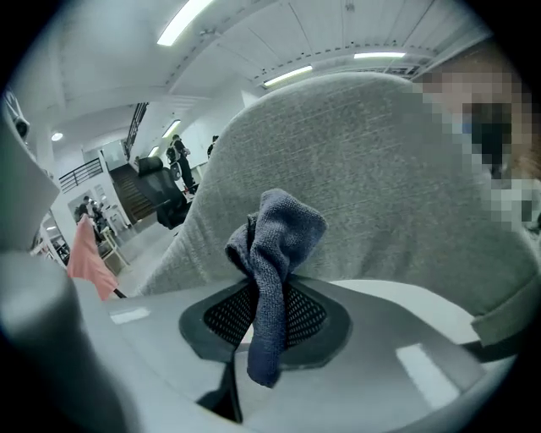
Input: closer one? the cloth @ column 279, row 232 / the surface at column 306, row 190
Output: Measured from the camera, the closer of the cloth @ column 279, row 232 and the surface at column 306, row 190 is the cloth @ column 279, row 232.
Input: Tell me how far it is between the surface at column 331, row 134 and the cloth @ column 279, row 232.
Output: Going straight from the surface at column 331, row 134 to the cloth @ column 279, row 232 covers 111 mm.
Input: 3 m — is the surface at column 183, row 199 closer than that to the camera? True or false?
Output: true
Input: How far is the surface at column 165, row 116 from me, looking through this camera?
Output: The surface at column 165, row 116 lies at roughly 2614 mm from the camera.
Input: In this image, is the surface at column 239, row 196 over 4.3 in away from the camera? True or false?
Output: true
